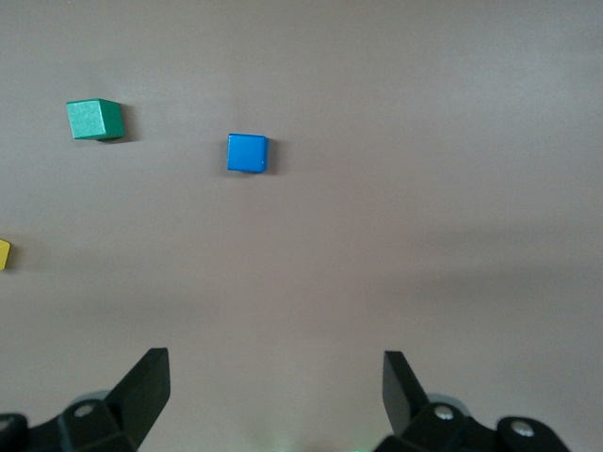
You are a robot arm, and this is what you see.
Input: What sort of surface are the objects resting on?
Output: A plain, smooth greyish surface
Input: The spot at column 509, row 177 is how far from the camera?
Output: 530 millimetres
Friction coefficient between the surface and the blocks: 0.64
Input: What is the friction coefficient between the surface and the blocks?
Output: The friction coefficient is 0.64.
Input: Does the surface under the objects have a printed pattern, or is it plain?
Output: Plain, with no printed pattern
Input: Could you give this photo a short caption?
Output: Colourful blocks before a black gripper
